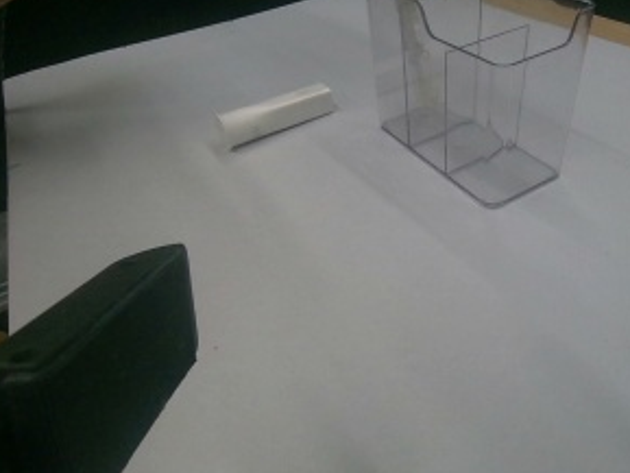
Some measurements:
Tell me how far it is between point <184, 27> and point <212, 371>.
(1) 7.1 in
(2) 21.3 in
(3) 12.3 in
2
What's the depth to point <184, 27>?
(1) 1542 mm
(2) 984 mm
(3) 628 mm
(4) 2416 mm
3
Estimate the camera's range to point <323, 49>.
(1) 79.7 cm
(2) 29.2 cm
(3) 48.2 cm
3
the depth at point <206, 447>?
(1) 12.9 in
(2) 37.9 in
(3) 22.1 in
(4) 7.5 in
4
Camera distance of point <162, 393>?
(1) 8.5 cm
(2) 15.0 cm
1
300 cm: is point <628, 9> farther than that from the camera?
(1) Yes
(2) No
2
